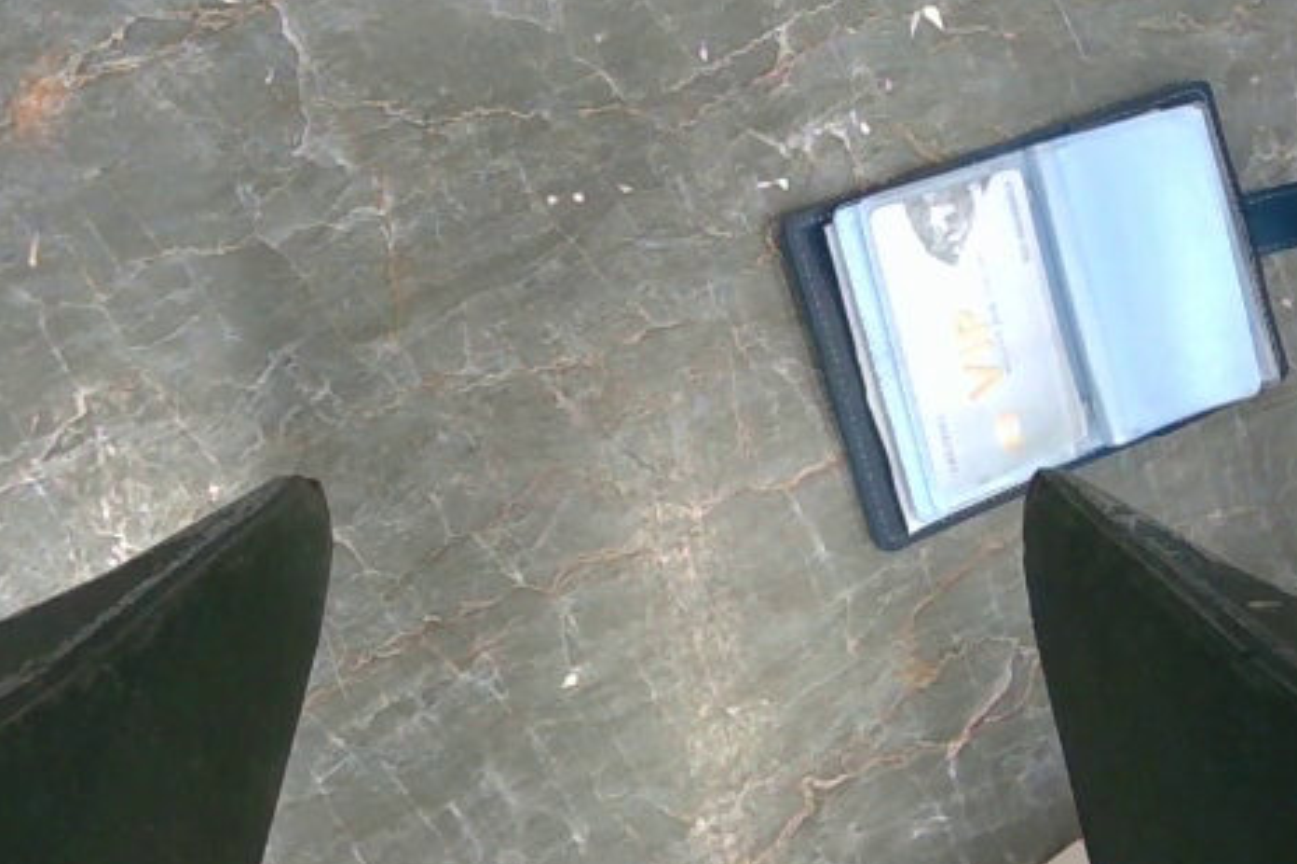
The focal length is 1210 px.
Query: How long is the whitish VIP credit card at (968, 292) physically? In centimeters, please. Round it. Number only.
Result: 9
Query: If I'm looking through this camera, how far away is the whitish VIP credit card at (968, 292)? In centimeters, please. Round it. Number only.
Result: 36
